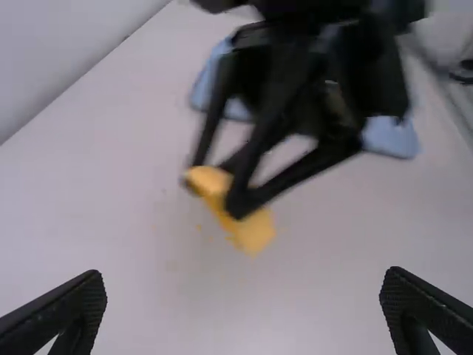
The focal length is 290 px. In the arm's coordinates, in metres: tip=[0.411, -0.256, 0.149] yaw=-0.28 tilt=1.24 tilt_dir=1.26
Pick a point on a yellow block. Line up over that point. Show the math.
Yellow block: at (252, 233)
Spot straight below the gripper: below the picture
Error right in the picture: about 0.007 m
Error up in the picture: about 0.041 m
Picture right, in the arm's axes = (cos(yaw), sin(yaw)) = (cos(-0.28), sin(-0.28)) = (0.961, -0.276)
Picture up, in the arm's axes = (-sin(yaw), cos(yaw)) = (0.276, 0.961)
Move = error right * picture right + error up * picture up = 0.007 * (0.961, -0.276) + 0.041 * (0.276, 0.961) = (0.018, 0.037) m
Target = tip + move = (0.411, -0.256) + (0.018, 0.037) = (0.429, -0.219) m
Length of the move = sqrt(0.018^2 + 0.037^2) = 0.041 m
Lined up before the move (within 0.02 m)? 0.041 >= 0.02, so no
